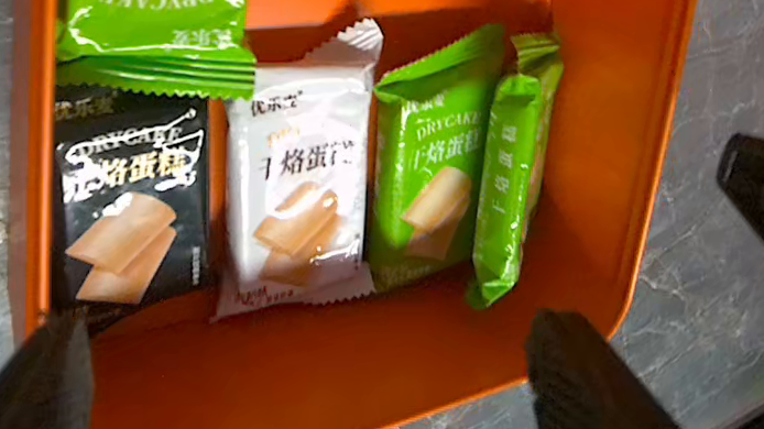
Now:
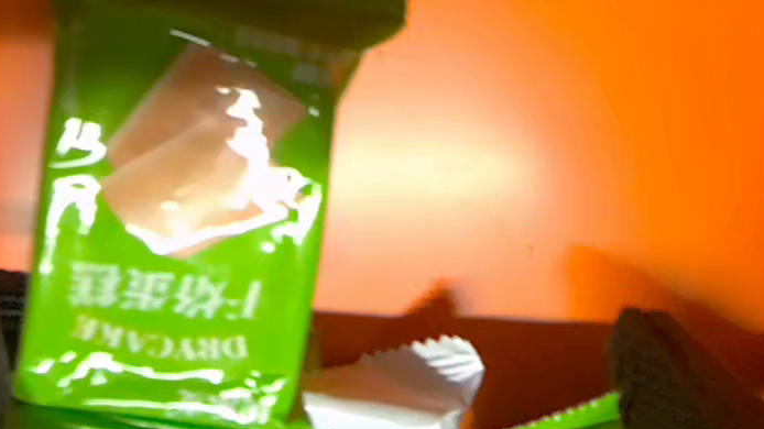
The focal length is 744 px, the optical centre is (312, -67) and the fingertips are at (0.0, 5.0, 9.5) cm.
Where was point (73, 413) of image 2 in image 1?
[105, 59]
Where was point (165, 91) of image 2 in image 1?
out of view
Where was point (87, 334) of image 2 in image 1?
out of view
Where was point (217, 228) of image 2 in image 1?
out of view
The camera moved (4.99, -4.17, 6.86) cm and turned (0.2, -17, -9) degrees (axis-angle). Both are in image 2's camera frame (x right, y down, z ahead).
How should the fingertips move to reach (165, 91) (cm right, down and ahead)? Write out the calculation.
Match in image 1: out of view, so can't triangulate
Estimated depth ≈ 11.3 cm
Right of the camera = (x - centre x) × depth / focal length = (165 - 312) × 11.3 / 744 = -2.2 cm
Down from the camera = (y - centre y) × depth / focal length = (91 - (-67)) × 11.3 / 744 = 2.4 cm
From the fingertips = (right, down, depth) - fingertips = (-2.2, 2.4, 11.3) - (0.0, 5.0, 9.5) = (-2.2, -2.6, 1.8) cm
Between the fingers? no
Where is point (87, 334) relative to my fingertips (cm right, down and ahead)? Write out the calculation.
Match in image 1: out of view, so can't triangulate
Estimated depth ≈ 11.9 cm
Right of the camera ≈ -3.6 cm
Down from the camera ≈ 6.0 cm
From the fingertips = (right, down, depth) - fingertips = (-3.6, 6.0, 11.9) - (0.0, 5.0, 9.5) = (-3.6, 1.0, 2.4) cm
Between the fingers? no
